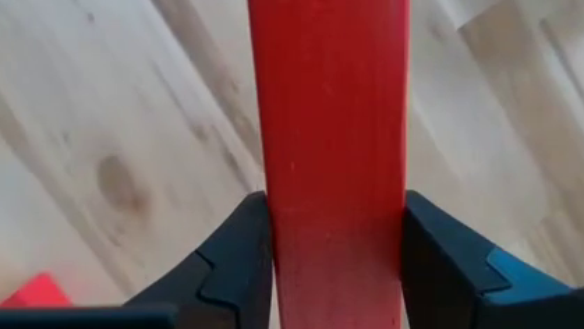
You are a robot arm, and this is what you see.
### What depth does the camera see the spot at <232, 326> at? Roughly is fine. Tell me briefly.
About 7cm.

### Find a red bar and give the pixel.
<331, 148>

